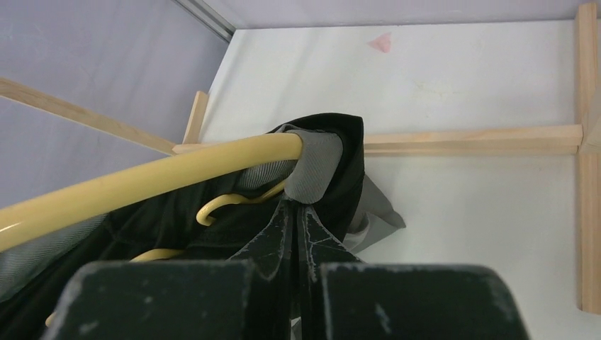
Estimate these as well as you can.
**Question:** how far away is the surface at x=182, y=44 from the camera in this shot
A) 1.887 m B) 0.625 m C) 1.086 m D) 3.278 m
**Answer:** B

**Question:** how far away is the surface at x=266, y=254 from the camera in this shot
A) 0.082 m B) 0.045 m
**Answer:** A

**Question:** how far away is the surface at x=238, y=43 from the camera in this shot
A) 0.307 m B) 0.637 m C) 1.320 m D) 2.735 m
**Answer:** B

**Question:** how far away is the surface at x=276, y=242 from the camera in this shot
A) 0.092 m B) 0.174 m
**Answer:** A

